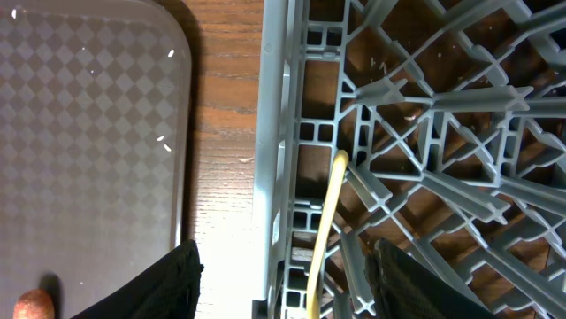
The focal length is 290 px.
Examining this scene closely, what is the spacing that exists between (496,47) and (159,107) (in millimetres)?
256

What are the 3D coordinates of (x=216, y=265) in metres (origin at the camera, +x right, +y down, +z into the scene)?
(-0.056, 0.094, 0.252)

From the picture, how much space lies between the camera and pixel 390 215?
20.1 cm

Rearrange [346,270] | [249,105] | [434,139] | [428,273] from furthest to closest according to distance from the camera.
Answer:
[249,105] > [434,139] > [346,270] > [428,273]

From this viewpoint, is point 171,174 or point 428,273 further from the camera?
point 171,174

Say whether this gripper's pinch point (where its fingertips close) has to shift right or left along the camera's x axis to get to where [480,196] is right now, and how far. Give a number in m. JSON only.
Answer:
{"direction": "right", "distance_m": 0.099}

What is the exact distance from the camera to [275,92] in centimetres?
12.5

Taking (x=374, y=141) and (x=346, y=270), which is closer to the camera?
(x=346, y=270)

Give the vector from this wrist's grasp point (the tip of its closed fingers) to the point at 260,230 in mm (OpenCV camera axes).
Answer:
(-9, -1, 39)

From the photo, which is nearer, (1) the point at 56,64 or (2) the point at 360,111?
(2) the point at 360,111

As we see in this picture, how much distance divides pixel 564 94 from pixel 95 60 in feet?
1.140

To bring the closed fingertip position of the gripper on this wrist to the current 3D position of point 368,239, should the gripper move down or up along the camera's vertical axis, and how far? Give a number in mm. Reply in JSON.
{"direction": "down", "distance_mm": 31}

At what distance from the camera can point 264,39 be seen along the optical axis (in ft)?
0.398

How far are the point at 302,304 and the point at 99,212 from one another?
0.629 ft

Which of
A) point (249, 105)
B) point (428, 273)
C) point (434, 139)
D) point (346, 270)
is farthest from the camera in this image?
point (249, 105)

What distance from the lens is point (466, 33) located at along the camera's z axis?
0.663 ft

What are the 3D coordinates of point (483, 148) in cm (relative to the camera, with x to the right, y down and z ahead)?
(13.6, -0.7, 19.0)

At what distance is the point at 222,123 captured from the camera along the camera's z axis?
0.232 m

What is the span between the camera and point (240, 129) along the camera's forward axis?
0.759 feet

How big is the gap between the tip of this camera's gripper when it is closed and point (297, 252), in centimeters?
15.2

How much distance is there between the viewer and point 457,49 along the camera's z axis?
0.666ft

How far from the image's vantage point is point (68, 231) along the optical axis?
0.848 feet

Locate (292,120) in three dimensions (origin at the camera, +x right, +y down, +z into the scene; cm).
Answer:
(0.7, -2.3, 17.1)

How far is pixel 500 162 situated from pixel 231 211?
0.665 ft

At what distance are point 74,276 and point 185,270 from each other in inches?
10.19

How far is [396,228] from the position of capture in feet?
0.748

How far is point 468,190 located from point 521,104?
0.051m
